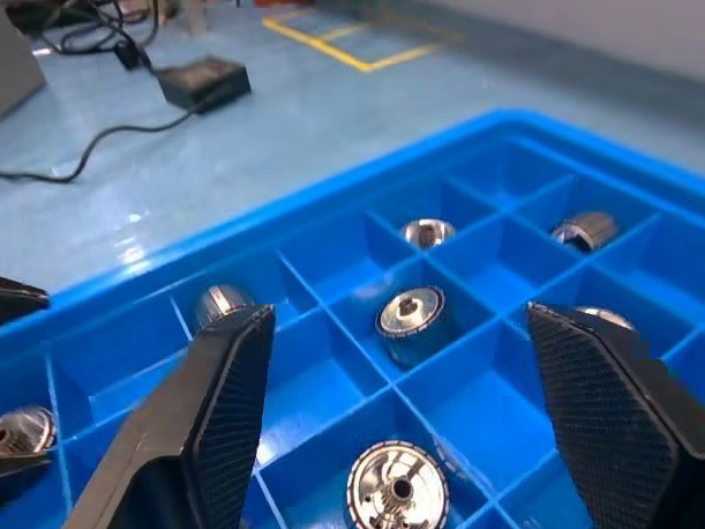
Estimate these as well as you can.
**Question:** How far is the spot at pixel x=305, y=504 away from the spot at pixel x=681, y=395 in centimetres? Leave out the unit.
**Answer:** 14.6

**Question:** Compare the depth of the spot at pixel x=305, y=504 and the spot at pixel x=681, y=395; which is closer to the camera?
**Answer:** spot at pixel x=681, y=395

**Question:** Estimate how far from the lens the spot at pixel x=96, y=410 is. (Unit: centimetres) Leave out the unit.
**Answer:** 20.8

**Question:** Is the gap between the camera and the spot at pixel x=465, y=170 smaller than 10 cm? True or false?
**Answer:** false

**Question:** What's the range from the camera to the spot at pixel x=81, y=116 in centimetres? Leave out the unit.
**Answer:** 48.6

